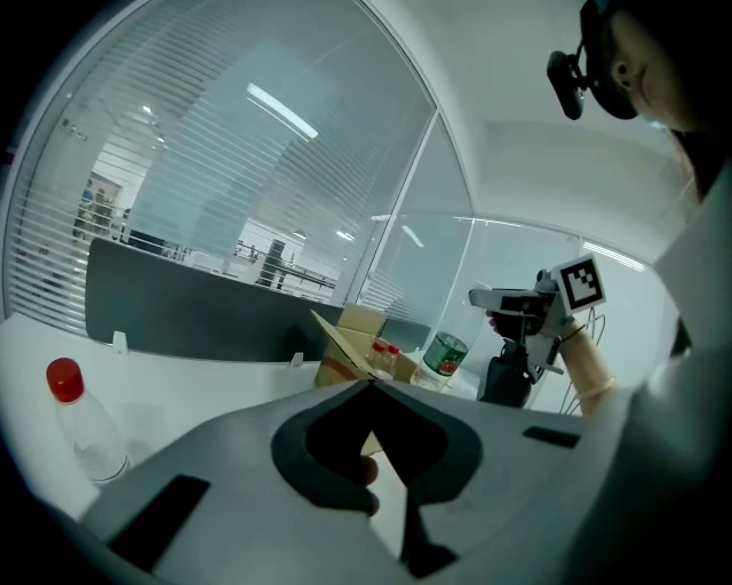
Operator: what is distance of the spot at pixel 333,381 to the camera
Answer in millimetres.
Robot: 435 mm
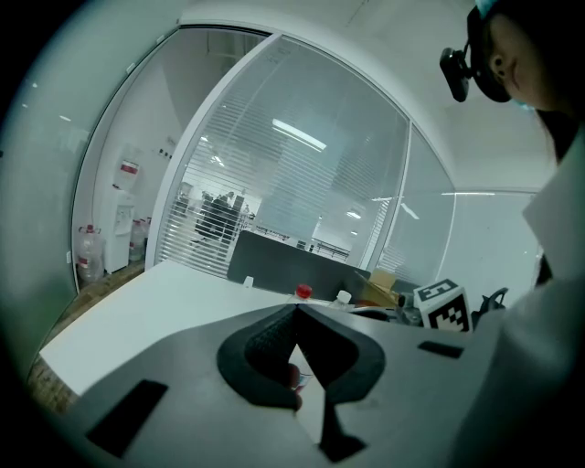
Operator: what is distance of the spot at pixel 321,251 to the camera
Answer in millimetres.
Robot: 767 mm
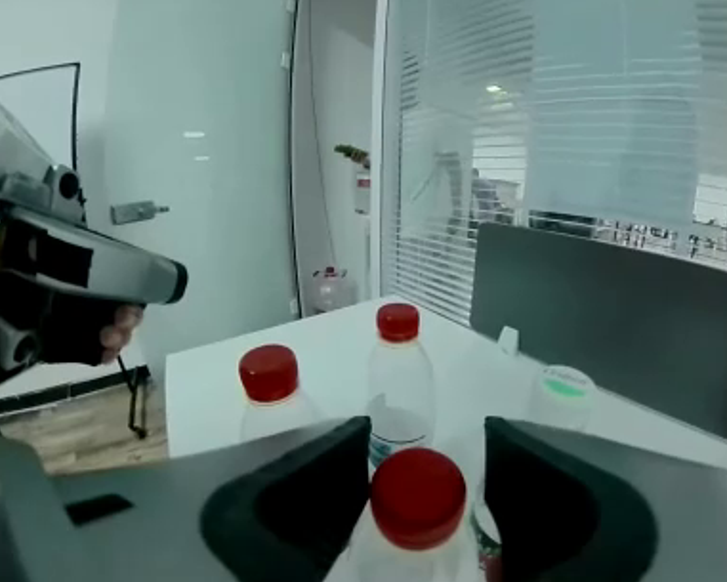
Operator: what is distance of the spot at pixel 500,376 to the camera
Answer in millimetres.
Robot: 456 mm
